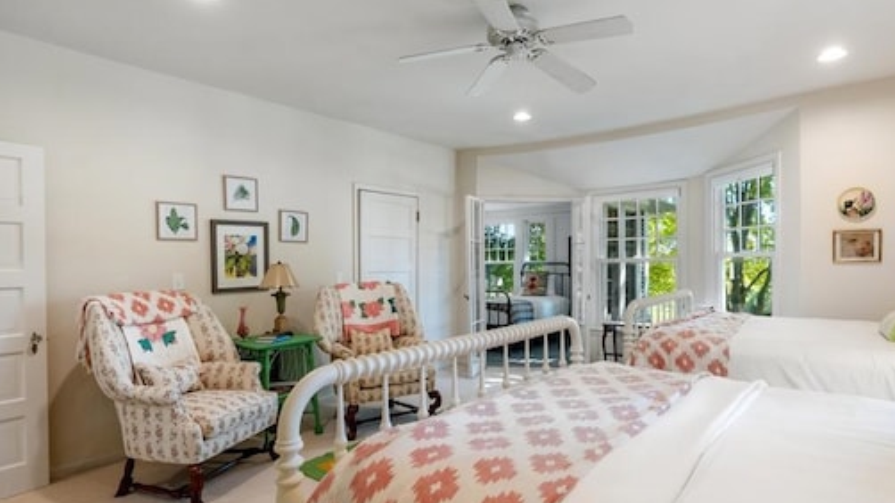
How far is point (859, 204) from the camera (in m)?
3.715
